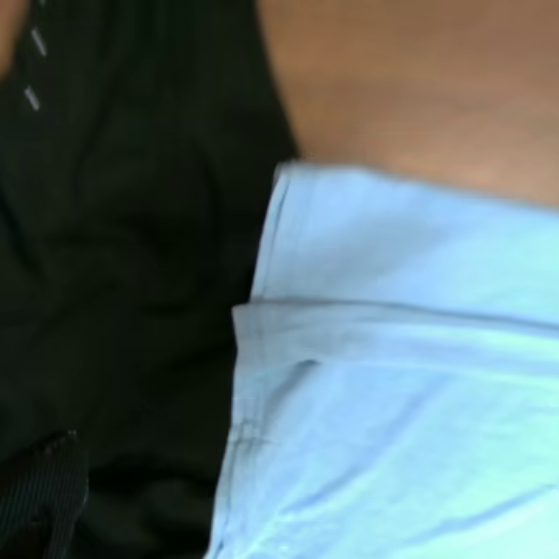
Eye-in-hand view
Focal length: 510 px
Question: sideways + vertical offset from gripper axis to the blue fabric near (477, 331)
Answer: Right by 104 millimetres; down by 117 millimetres

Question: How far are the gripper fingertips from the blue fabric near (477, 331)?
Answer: Approximately 281 millimetres

